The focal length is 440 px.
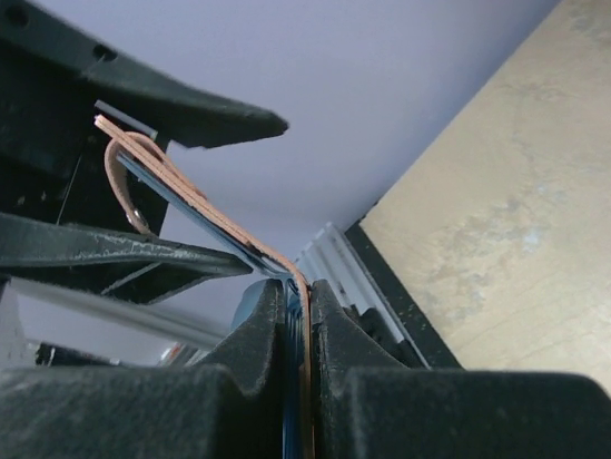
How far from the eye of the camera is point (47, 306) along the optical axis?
665 millimetres

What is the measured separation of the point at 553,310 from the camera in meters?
0.43

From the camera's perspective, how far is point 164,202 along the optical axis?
0.23 m

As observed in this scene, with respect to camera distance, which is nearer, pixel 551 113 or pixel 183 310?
pixel 551 113

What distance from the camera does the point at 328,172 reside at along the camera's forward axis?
0.68 meters

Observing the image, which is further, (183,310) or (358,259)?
(183,310)

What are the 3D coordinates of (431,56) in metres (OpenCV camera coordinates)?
(0.174, -0.240, 0.611)

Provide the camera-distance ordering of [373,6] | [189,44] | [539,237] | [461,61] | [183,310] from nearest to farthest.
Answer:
[539,237] < [189,44] < [373,6] < [461,61] < [183,310]

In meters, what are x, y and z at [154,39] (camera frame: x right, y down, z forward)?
(-0.174, -0.217, 0.503)

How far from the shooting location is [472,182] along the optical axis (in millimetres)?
573

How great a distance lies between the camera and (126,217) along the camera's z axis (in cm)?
21.0

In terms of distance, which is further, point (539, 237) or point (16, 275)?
point (539, 237)

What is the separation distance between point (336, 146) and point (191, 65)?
235mm

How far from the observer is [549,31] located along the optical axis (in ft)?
1.91

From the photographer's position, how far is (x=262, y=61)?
554 mm

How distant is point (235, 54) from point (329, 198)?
0.27m

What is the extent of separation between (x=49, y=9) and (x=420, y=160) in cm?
50.2

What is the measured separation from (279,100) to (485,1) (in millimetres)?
304

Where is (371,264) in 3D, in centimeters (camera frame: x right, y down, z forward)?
(9.7, 5.2, 65.0)

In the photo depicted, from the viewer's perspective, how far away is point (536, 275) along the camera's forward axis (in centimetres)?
45.9

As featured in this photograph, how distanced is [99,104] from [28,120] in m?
0.03

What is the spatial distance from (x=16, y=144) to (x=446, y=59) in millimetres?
581

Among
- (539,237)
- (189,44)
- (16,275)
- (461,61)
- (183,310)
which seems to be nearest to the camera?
(16,275)
